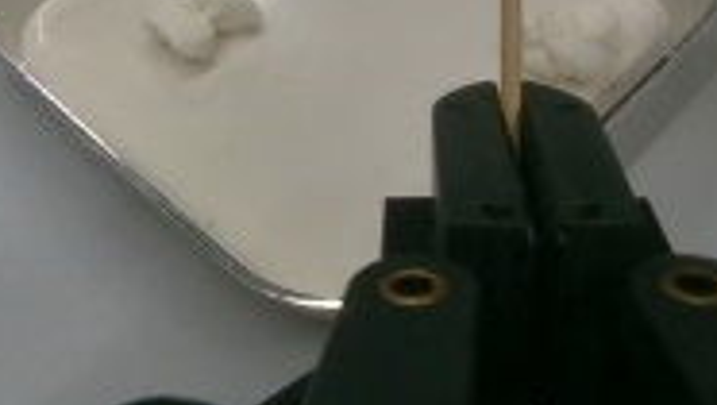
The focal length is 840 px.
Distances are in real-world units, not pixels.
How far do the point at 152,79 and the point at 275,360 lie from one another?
0.08m

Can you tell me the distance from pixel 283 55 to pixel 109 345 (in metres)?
0.08

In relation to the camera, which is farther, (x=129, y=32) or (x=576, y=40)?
(x=129, y=32)

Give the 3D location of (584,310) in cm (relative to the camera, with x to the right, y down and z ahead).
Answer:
(2.1, 1.0, 7.7)

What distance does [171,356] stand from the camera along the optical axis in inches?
6.53

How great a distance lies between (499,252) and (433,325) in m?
0.01

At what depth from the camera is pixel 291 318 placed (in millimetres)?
170

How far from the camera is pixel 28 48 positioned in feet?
0.71

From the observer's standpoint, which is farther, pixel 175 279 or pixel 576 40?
pixel 576 40

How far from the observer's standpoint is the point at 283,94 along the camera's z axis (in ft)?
0.67

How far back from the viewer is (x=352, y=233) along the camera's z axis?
180 mm

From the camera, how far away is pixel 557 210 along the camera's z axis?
7.9cm

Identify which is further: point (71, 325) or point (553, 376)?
point (71, 325)

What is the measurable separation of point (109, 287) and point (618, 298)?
4.94 inches

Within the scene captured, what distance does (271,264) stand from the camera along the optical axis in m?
0.18

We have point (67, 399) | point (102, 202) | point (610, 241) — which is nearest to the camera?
point (610, 241)

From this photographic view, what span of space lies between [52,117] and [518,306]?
15.5cm

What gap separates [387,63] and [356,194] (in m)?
0.04

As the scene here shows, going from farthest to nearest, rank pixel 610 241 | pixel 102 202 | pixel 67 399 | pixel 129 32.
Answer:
1. pixel 129 32
2. pixel 102 202
3. pixel 67 399
4. pixel 610 241

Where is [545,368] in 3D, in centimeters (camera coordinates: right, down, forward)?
(1.8, 1.6, 8.2)

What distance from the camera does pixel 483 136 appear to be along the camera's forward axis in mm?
94

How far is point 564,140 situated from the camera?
90 mm

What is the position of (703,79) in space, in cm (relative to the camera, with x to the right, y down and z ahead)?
(8.9, -3.1, 20.7)
